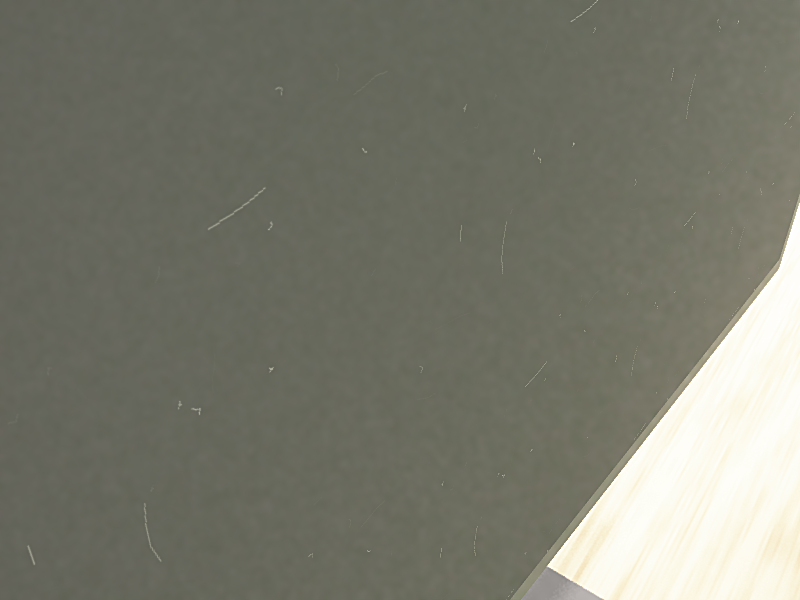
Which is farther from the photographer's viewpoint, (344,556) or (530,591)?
(530,591)

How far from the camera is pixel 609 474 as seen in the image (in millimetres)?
356

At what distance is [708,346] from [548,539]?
5.47 inches

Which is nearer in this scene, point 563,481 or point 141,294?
point 141,294

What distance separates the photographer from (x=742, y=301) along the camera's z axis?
435mm

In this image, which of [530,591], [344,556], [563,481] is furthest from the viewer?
[530,591]

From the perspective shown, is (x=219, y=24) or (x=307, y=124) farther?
(x=307, y=124)

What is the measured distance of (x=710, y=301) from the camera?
381mm

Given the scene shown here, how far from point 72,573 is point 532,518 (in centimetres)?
19.0

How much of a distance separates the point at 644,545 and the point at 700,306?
14.8cm

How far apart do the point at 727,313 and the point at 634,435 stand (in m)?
0.09

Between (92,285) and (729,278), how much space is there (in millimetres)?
331

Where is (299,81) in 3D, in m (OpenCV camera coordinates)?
(-0.014, -0.030, 0.128)

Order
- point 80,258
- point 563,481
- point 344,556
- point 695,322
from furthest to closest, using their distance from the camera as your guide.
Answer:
point 695,322, point 563,481, point 344,556, point 80,258

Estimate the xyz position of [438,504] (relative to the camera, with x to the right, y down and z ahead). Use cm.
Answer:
(0.9, 4.9, 22.7)

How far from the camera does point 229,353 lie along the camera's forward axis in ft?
0.45

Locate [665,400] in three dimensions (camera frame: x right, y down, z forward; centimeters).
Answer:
(10.8, 4.1, 38.4)

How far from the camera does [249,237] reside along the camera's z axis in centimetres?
13.2

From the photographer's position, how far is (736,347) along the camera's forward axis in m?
0.58

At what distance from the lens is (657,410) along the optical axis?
14.91 inches

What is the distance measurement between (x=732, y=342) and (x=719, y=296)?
21.1 centimetres

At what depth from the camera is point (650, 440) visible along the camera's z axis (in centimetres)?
51.8

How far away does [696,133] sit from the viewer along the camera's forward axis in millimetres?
280
